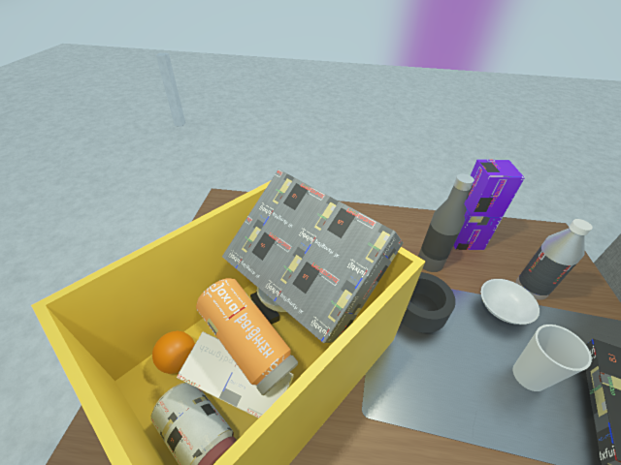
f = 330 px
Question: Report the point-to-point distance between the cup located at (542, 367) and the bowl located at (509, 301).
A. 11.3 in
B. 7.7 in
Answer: B. 7.7 in

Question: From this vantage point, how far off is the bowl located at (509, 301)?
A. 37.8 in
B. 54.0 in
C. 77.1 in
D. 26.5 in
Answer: D. 26.5 in

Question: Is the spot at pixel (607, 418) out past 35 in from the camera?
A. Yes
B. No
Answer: B. No

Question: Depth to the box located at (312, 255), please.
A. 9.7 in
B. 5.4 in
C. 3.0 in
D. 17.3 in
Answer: D. 17.3 in

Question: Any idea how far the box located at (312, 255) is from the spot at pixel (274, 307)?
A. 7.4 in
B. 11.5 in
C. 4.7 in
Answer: A. 7.4 in

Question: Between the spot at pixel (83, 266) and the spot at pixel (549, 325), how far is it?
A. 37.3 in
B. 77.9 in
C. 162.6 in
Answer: B. 77.9 in

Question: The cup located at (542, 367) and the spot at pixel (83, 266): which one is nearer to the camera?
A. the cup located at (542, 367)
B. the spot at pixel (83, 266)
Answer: A. the cup located at (542, 367)

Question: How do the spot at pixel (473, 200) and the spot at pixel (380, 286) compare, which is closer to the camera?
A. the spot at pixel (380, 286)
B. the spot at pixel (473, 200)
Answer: A. the spot at pixel (380, 286)

